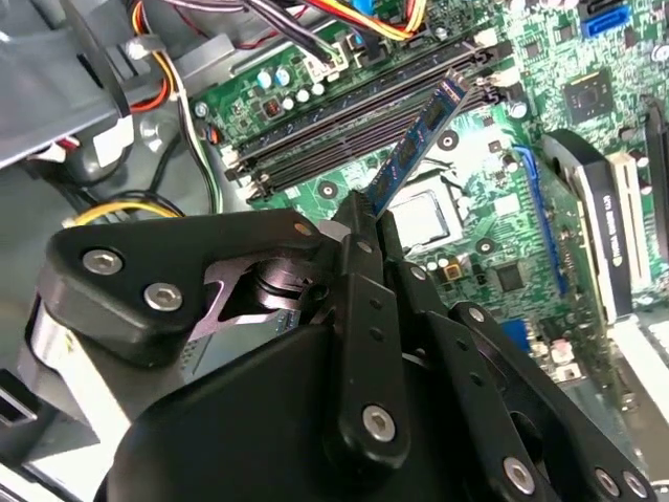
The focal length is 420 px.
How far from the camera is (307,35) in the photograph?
0.170m

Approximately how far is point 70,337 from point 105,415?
0.048ft

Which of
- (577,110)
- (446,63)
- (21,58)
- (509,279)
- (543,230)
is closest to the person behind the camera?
(21,58)

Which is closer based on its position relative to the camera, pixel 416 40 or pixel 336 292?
pixel 336 292

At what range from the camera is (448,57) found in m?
0.183

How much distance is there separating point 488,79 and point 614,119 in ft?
0.248

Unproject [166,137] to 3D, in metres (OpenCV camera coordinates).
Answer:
(-0.104, -0.070, 0.255)

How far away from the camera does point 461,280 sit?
0.281m

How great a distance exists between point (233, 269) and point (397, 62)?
6.31 inches

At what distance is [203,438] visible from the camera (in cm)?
5.8

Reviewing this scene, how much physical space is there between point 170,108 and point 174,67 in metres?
0.039

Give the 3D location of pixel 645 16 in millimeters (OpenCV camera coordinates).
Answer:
(143, -108, 189)

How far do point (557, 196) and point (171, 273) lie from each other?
0.596 feet

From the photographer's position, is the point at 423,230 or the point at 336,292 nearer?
the point at 336,292

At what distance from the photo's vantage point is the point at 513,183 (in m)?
0.240

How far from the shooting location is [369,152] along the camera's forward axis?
233mm

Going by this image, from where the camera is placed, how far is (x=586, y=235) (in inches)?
6.86

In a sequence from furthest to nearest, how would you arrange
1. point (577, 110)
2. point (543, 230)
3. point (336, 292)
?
point (543, 230) > point (577, 110) > point (336, 292)

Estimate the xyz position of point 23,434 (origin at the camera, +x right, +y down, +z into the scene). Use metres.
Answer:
(-0.140, 0.083, 0.185)

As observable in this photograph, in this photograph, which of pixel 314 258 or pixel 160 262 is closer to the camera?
pixel 160 262

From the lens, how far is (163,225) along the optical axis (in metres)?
0.090

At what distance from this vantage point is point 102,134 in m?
0.164

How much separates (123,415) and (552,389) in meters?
0.096
